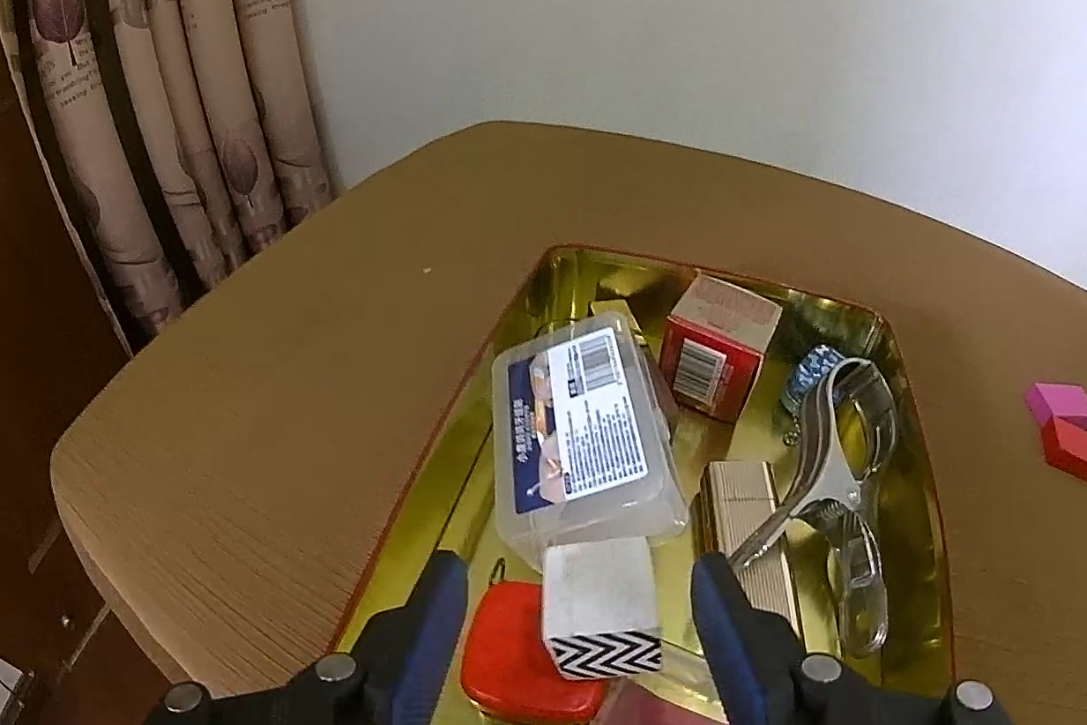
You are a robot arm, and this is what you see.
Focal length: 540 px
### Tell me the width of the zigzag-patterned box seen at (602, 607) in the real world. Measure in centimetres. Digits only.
3.0

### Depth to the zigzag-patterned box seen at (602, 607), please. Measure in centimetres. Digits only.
13.3

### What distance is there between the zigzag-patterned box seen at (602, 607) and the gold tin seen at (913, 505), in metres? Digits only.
0.129

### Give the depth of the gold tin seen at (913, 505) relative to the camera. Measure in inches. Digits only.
7.0

